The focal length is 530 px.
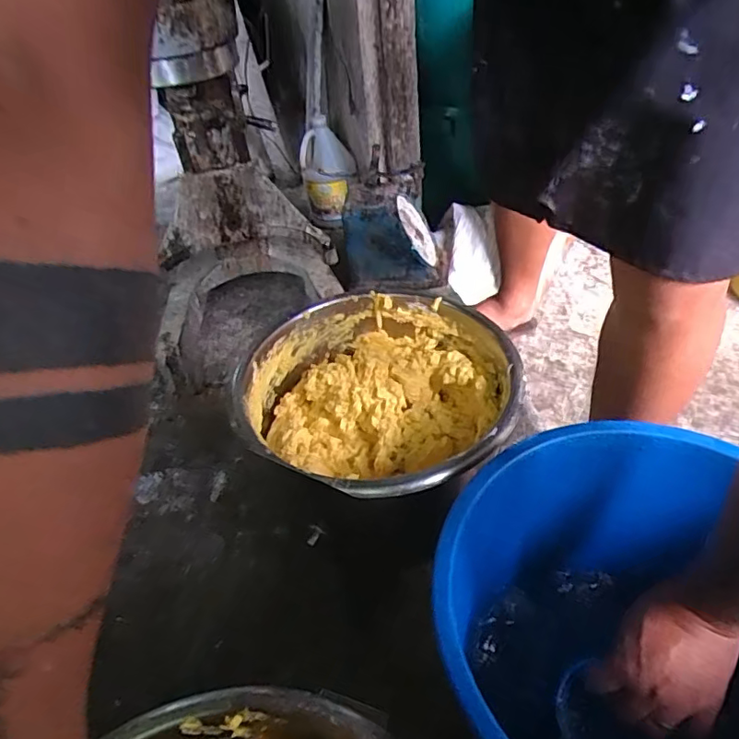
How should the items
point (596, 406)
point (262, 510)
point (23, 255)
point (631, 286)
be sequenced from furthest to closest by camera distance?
point (262, 510), point (596, 406), point (631, 286), point (23, 255)

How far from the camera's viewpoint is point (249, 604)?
0.75 metres

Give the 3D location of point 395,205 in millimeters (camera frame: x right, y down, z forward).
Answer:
(60, -367, 1219)

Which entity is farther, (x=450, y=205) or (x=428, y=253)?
(x=450, y=205)

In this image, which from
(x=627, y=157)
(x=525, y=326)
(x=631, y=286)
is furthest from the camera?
(x=525, y=326)

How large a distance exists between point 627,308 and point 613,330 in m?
0.06

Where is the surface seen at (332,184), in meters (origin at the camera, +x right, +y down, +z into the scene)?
(-0.101, -0.501, 1.479)

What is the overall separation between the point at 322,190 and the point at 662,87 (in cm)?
116.6

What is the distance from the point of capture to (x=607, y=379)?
2.085ft

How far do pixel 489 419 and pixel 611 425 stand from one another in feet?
0.52

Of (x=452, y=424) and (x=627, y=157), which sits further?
(x=452, y=424)

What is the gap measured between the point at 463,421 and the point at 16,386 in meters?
0.62

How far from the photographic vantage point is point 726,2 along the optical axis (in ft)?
1.23

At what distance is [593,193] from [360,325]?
1.295ft

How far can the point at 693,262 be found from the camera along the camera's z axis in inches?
17.46

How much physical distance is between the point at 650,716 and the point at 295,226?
3.246 feet

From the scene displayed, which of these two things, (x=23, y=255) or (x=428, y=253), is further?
(x=428, y=253)

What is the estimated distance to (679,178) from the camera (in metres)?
0.42

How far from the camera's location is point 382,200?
1.20 metres

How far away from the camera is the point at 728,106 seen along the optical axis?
0.39 m

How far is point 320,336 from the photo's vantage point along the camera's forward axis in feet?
2.58

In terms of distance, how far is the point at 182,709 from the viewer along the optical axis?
396 millimetres

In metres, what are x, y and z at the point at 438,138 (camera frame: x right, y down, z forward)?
(0.186, -0.621, 1.467)
